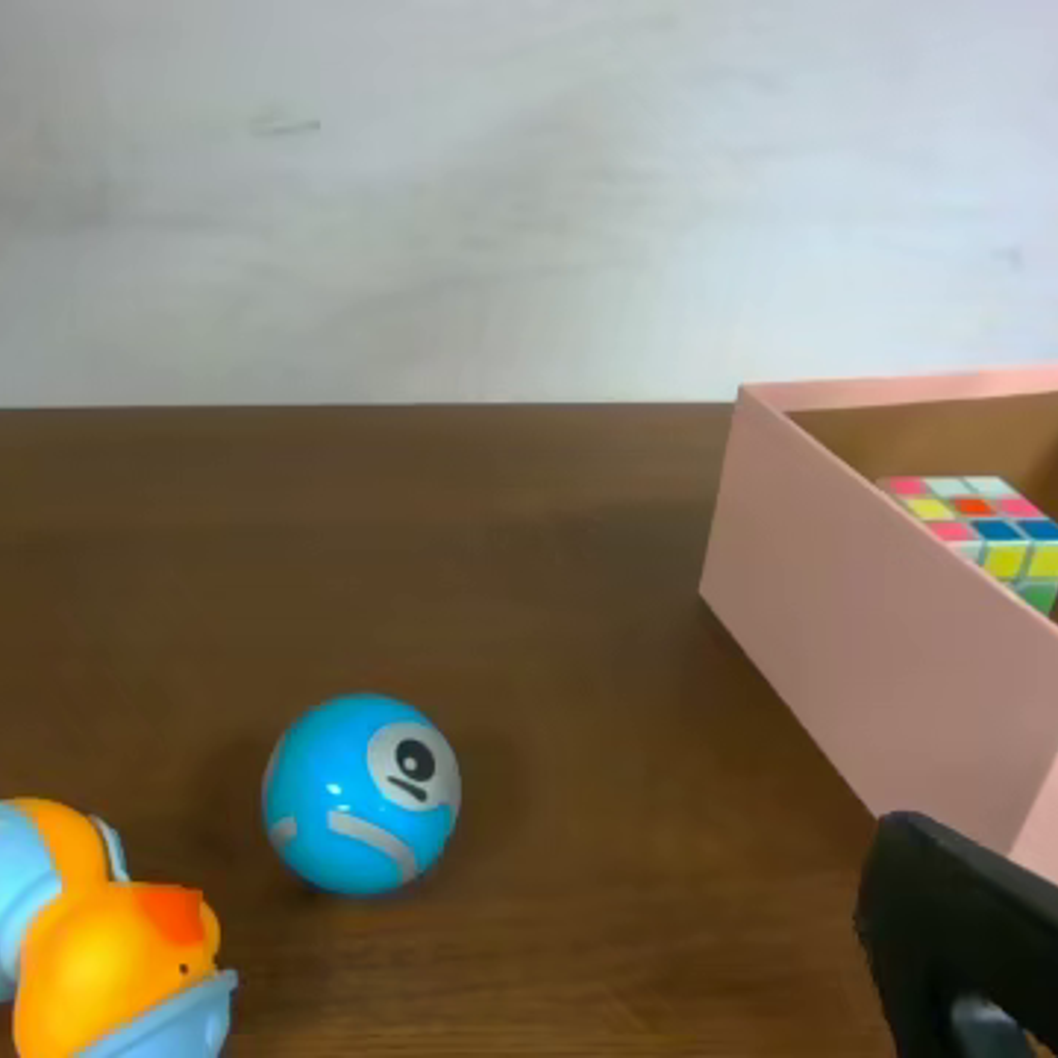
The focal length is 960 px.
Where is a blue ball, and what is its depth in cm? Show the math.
Position in the image: (360, 774)
Endpoints: (290, 866), (430, 727)
Span in the image = √((430 - 290)² + (866 - 727)²) = 197 px
Physical span ≈ 5.5 cm
Depth = focal length · physical span / span in the image = 960 · 5.5 / 197 = 26.8 cm
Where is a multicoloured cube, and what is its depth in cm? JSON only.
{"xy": [980, 515], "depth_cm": 38.1}
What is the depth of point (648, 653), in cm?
39.7
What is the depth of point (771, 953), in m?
0.276
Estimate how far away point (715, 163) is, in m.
0.556
